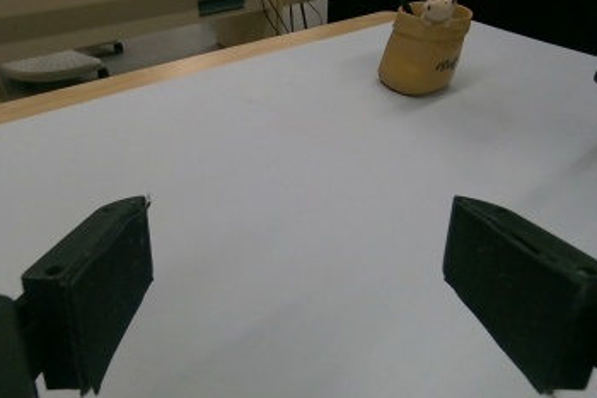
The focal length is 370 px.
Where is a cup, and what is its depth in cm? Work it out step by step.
Pixel: (420, 55)
Edge pixels: (391, 36), (457, 58)
Size in the image = √((457 − 391)² + (58 − 36)²) = 70 px
Physical size ≈ 7.1 cm
Distance from the camera = focal length × physical size / size in the image = 370 × 7.1 / 70 = 37.5 cm
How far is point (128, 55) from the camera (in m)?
2.016
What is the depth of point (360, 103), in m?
0.390
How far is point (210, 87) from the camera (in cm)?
41.9
